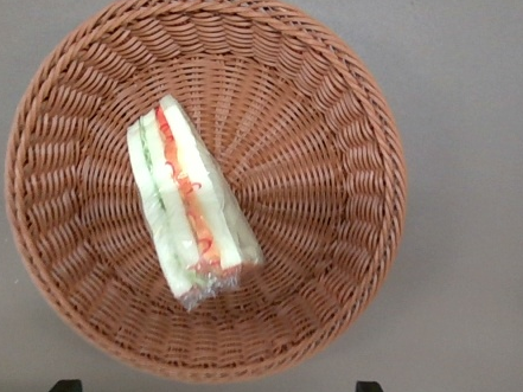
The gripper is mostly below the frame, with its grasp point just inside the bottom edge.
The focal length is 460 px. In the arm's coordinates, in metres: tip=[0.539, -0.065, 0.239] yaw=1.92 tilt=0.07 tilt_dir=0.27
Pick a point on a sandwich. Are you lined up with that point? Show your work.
Sandwich: at (187, 214)
Where the gripper would land: (236, 282)
Gap right in the picture ≈ -0.029 m
Gap up in the picture ≈ 0.039 m
Picture right, in the arm's axes = (cos(yaw), sin(yaw)) = (cos(1.92), sin(1.92)) = (-0.342, 0.940)
Picture up, in the arm's axes = (-sin(yaw), cos(yaw)) = (-0.940, -0.342)
Move = gap right × picture right + gap up × picture up = -0.029 × (-0.342, 0.940) + 0.039 × (-0.940, -0.342) = (-0.027, -0.041) m
Goal = tip + move = (0.539, -0.065) + (-0.027, -0.041) = (0.512, -0.106) m
Length of the move = √((-0.027)² + (-0.041)²) = 0.049 m
Lined up (within 0.02 m)? 0.049 ≥ 0.02, so no
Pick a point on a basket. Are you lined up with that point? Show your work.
Basket: at (336, 128)
Where the gripper would land: (236, 282)
Gap right in the picture ≈ 0.076 m
Gap up in the picture ≈ 0.091 m
Picture right, in the arm's axes = (cos(yaw), sin(yaw)) = (cos(1.92), sin(1.92)) = (-0.342, 0.940)
Picture up, in the arm's axes = (-sin(yaw), cos(yaw)) = (-0.940, -0.342)
Move = gap right × picture right + gap up × picture up = 0.076 × (-0.342, 0.940) + 0.091 × (-0.940, -0.342) = (-0.112, 0.040) m
Goal = tip + move = (0.539, -0.065) + (-0.112, 0.040) = (0.427, -0.025) m
Length of the move = √((-0.112)² + 0.040²) = 0.119 m
Lined up (within 0.02 m)? 0.119 ≥ 0.02, so no
